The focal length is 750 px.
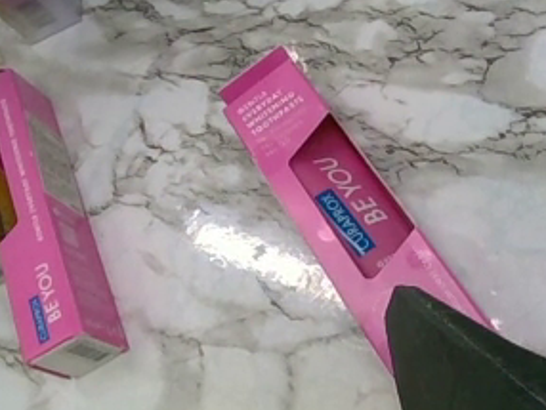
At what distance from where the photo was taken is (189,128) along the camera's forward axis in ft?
1.209

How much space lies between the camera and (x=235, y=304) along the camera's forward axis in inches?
12.82

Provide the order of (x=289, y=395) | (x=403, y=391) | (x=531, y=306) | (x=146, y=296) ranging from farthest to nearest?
(x=146, y=296), (x=289, y=395), (x=531, y=306), (x=403, y=391)

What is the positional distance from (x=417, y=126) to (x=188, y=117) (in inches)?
4.48

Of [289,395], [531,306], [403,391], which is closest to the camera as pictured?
[403,391]

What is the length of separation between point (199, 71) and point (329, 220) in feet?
0.427

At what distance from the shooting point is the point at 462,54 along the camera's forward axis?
1.076ft

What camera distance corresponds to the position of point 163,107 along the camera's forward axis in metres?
0.380

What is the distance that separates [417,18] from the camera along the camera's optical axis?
34.3cm

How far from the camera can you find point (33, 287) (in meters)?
0.323

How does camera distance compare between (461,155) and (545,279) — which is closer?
(545,279)

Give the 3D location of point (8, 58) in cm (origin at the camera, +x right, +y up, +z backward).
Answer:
(-15.9, 8.9, -43.9)

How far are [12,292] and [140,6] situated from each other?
17.7cm

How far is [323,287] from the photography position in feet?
1.029

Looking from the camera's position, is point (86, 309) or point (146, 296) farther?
point (146, 296)

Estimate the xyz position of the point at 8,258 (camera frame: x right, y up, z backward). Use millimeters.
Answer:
(-121, -25, -334)

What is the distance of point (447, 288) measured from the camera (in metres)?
0.261

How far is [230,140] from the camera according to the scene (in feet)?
1.171

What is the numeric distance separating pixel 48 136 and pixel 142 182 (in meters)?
0.058

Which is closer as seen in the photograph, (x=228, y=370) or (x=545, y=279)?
(x=545, y=279)

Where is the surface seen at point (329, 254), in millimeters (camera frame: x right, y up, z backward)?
(20, -18, -283)

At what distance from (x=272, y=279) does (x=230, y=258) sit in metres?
0.023

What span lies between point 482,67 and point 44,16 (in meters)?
0.241
